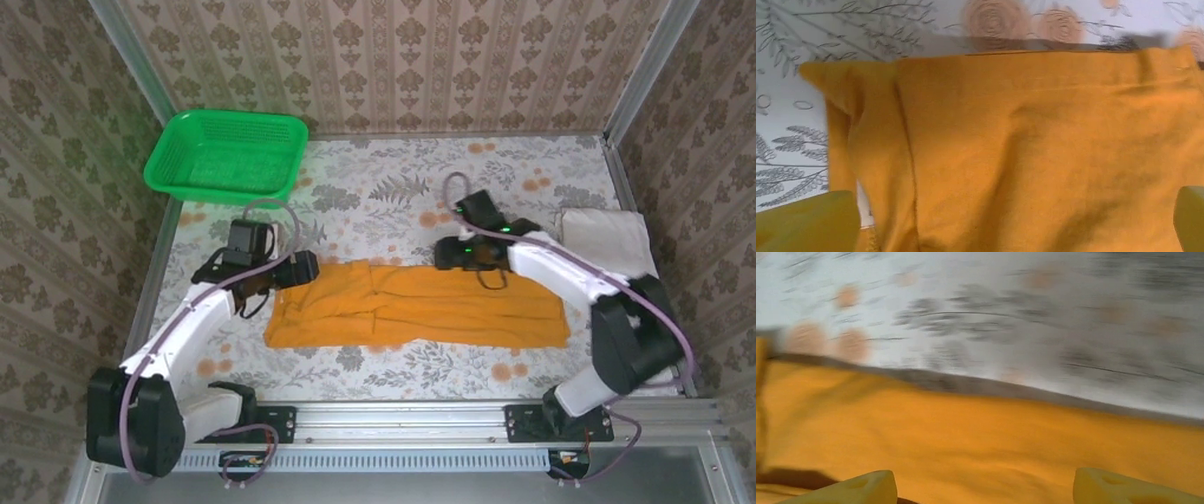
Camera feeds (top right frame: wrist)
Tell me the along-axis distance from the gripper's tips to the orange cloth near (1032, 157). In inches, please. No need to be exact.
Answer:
3
